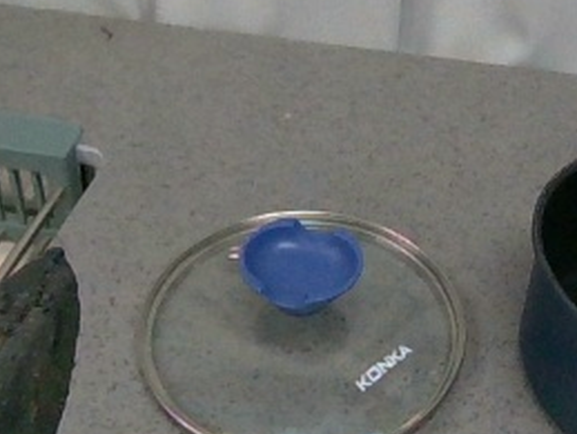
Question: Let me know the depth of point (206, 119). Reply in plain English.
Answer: The camera depth at point (206, 119) is 637 millimetres.

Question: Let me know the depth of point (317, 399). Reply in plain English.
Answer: The camera depth at point (317, 399) is 445 millimetres.

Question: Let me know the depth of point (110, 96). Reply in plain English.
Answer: The camera depth at point (110, 96) is 661 millimetres.

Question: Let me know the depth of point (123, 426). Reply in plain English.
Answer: The camera depth at point (123, 426) is 436 millimetres.

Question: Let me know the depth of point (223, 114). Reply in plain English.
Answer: The camera depth at point (223, 114) is 642 millimetres.

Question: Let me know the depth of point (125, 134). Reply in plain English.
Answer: The camera depth at point (125, 134) is 624 millimetres.

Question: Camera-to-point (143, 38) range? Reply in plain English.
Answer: The picture puts point (143, 38) at a depth of 728 millimetres.

